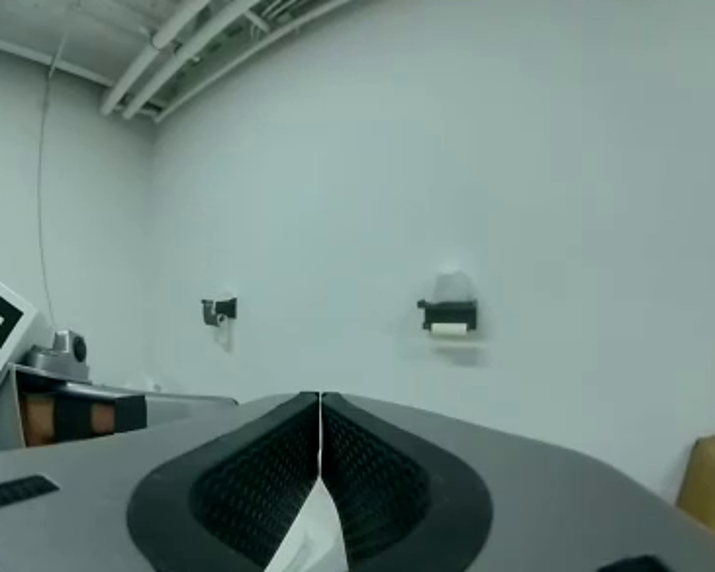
Query: how much behind the spot at pixel column 447, row 69 is the spot at pixel column 226, row 345
Result: 0.58 m
Query: depth of the spot at pixel column 271, row 381
Result: 1.32 m
Query: the camera and the spot at pixel column 382, row 42 more than 0.4 m apart? Reply YES or NO.
Result: YES
Query: Could you check which is nearer to the camera, the spot at pixel column 71, row 316 or the spot at pixel column 277, row 306?
Result: the spot at pixel column 277, row 306
Query: distance camera the spot at pixel column 492, row 185
Result: 0.86 m
Query: Estimate the true distance between the spot at pixel column 71, row 316 and the spot at pixel column 271, row 381.
Result: 1.52 m
Query: how far apart the spot at pixel column 382, row 42 and the spot at pixel column 226, row 345
Result: 1.63 m
